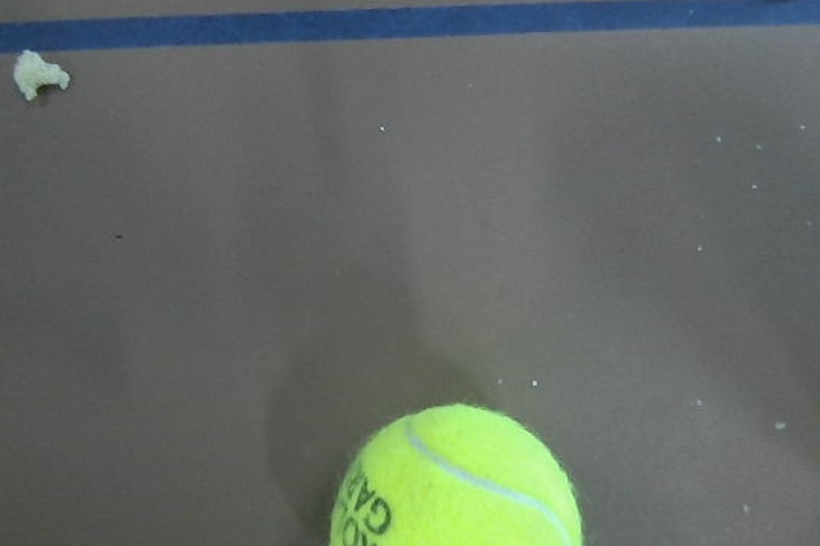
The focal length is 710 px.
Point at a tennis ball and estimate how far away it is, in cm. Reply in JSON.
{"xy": [453, 497], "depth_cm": 17.1}
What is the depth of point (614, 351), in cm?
23.2
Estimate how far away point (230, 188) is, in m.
0.228
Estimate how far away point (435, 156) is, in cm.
23.0
